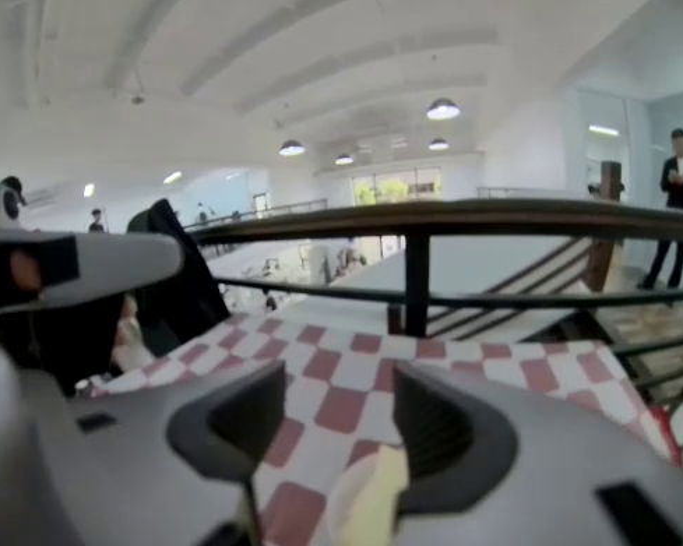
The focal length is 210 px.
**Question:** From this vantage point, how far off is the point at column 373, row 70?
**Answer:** 96.1 inches

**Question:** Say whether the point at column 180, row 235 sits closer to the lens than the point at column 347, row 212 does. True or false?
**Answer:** False

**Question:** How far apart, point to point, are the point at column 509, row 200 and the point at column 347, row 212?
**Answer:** 12.5 inches

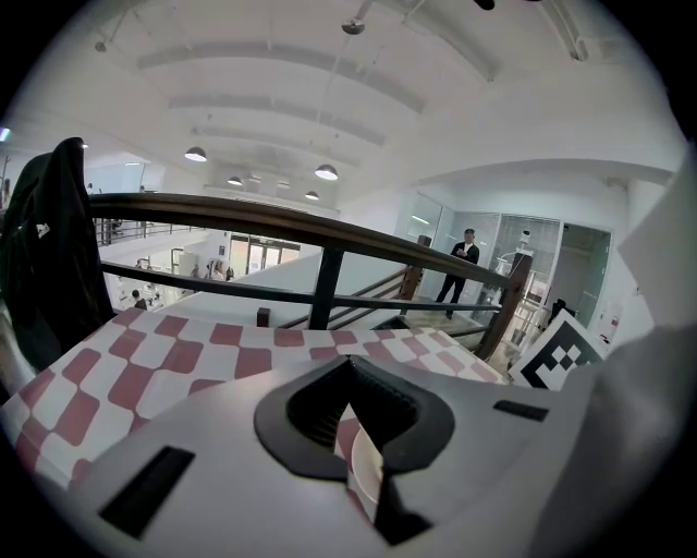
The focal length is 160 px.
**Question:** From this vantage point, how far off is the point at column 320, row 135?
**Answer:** 106.0 inches

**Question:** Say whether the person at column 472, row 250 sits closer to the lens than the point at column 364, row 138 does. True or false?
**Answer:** True

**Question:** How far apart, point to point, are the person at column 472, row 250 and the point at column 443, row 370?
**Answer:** 93.6 inches

